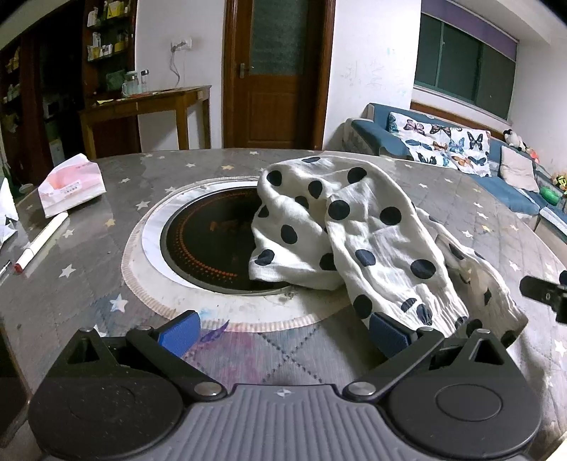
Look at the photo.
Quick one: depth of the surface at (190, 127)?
2.09 m

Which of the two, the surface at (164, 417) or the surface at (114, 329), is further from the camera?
The surface at (114, 329)

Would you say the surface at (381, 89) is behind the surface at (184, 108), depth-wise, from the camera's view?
Yes

